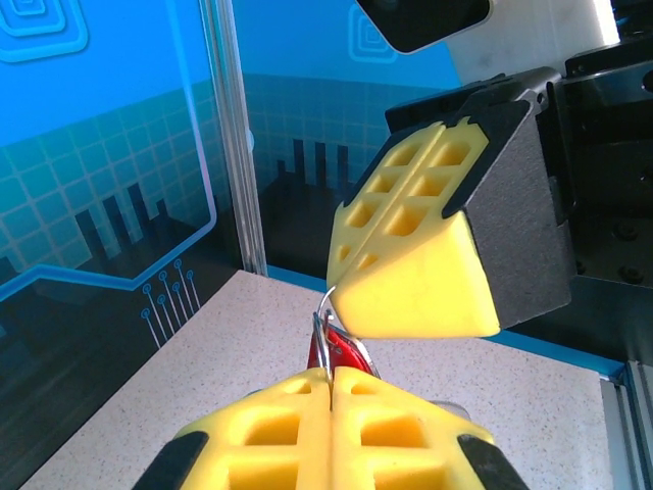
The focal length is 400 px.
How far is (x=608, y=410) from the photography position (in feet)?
1.96

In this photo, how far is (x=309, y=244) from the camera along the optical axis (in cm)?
83.5

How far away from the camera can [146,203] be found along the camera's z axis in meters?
0.61

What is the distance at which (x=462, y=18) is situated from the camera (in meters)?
0.12

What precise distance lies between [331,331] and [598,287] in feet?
2.19

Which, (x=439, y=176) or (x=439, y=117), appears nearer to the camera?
(x=439, y=176)

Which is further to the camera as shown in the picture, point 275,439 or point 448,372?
point 448,372

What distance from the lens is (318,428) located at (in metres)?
0.07

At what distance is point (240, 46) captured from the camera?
654 millimetres

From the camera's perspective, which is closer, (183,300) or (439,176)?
(439,176)

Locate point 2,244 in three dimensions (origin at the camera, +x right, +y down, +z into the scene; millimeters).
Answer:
(-362, 0, 439)

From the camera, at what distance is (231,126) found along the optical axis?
720 millimetres

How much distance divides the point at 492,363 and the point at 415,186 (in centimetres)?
64.9

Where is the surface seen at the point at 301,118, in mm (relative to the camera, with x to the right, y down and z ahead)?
(-43, -216, 683)

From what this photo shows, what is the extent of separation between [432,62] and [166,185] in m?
0.44

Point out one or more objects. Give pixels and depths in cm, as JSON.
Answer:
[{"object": "red-headed key", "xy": [345, 355], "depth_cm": 10.4}]

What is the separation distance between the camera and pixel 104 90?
0.51m

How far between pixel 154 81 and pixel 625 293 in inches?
30.64
